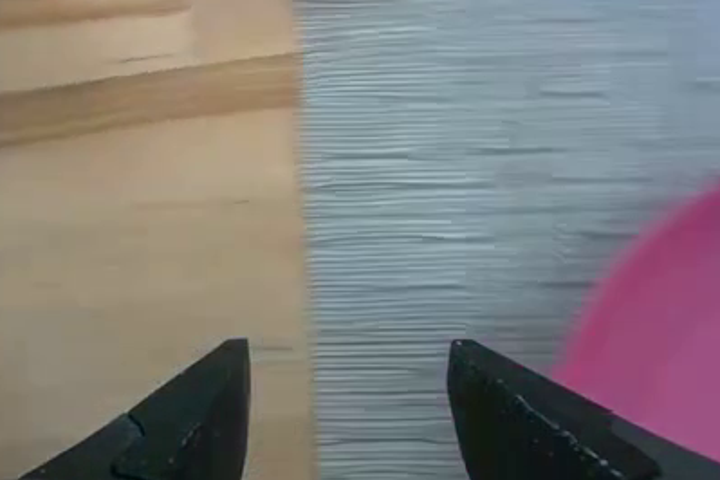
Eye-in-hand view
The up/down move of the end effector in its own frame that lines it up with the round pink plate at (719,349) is 1.3 inches down.
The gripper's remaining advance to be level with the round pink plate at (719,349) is 2.7 inches.
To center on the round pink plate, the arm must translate right.
